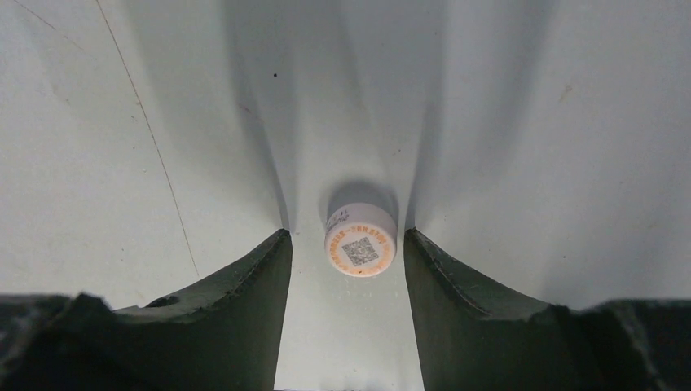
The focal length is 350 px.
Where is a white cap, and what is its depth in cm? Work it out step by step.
Pixel: (361, 226)
Opposite edges: (360, 203), (360, 276)
Span in pixels = 276 − 203 = 73 px
Actual span ≈ 3.1 cm
Distance = focal length × actual span / span in pixels = 350 × 3.1 / 73 = 14.9 cm
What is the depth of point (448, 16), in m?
0.109
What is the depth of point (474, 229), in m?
0.147
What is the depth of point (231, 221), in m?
0.154
